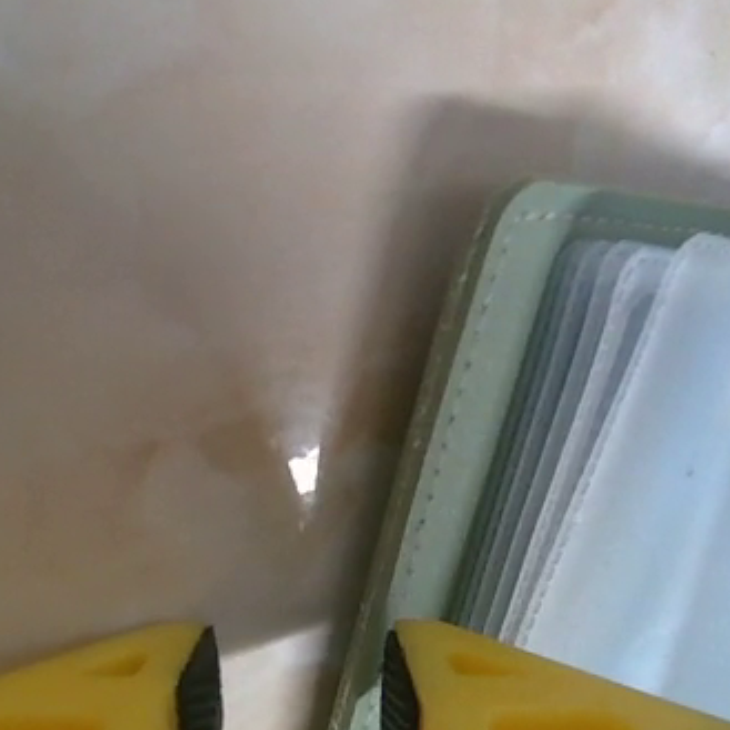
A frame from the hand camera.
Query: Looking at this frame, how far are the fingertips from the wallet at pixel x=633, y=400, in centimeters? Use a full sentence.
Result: The gap between the jaw tips and the wallet at pixel x=633, y=400 is about 4.6 cm.
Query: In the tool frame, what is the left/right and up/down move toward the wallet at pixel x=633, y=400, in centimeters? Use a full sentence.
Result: Aligning the claw with the wallet at pixel x=633, y=400 in the gripper frame takes 3.7 cm right and 2.4 cm up.
